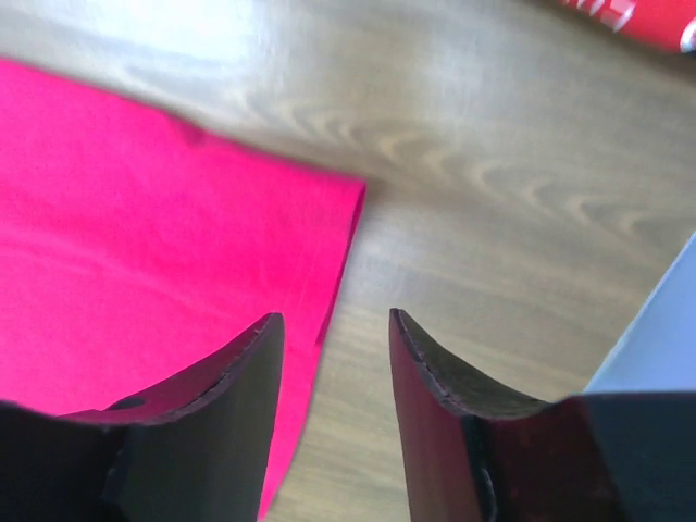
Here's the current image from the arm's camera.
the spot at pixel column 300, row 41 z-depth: 0.19m
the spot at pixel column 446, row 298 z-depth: 0.23m
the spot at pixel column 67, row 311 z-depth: 0.26m
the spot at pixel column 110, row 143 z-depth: 0.22m
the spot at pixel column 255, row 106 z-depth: 0.20m
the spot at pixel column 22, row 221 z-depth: 0.24m
